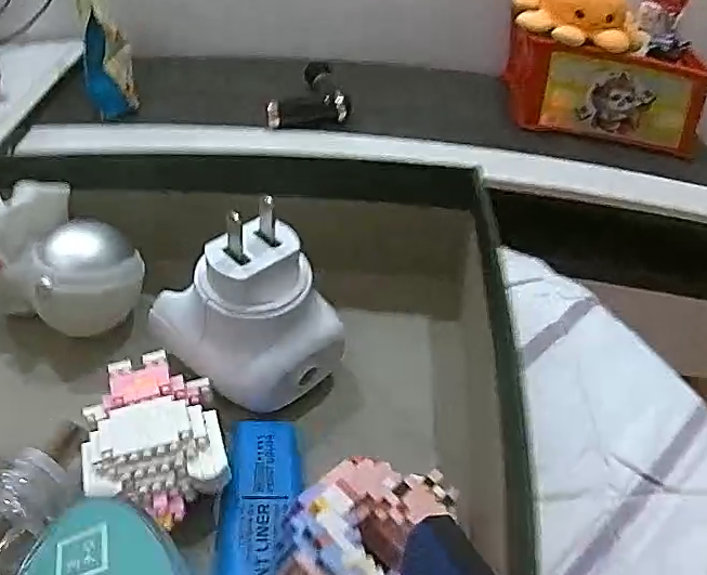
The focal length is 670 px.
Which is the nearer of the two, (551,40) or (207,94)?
(551,40)

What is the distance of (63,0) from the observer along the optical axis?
3.669ft

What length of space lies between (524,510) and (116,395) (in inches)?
4.99

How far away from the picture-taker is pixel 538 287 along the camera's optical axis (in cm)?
28.5

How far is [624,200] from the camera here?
3.014 feet

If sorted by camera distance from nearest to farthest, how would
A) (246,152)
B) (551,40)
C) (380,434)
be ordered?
(380,434)
(246,152)
(551,40)

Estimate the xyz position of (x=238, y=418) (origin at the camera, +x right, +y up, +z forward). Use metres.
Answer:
(-0.038, -0.044, 0.221)

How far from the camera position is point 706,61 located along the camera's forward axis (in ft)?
3.685

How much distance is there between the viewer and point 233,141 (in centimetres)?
95.0

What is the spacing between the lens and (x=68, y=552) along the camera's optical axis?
14.2cm

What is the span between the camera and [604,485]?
0.696 feet

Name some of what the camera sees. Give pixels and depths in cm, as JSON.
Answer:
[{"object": "white plug adapter", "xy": [253, 312], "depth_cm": 20.0}, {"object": "dark-rimmed tray", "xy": [498, 365], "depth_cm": 19.4}, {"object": "blue liner box", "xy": [257, 571], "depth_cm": 16.6}, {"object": "white-and-silver astronaut toy", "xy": [60, 268], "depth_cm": 21.7}]

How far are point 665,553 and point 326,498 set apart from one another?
0.123 meters

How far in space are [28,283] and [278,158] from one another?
10.4cm

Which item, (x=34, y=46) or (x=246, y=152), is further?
(x=34, y=46)

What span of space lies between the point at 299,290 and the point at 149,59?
1136mm

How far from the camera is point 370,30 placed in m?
1.162

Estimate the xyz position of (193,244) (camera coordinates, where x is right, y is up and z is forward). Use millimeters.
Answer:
(-64, 18, 266)
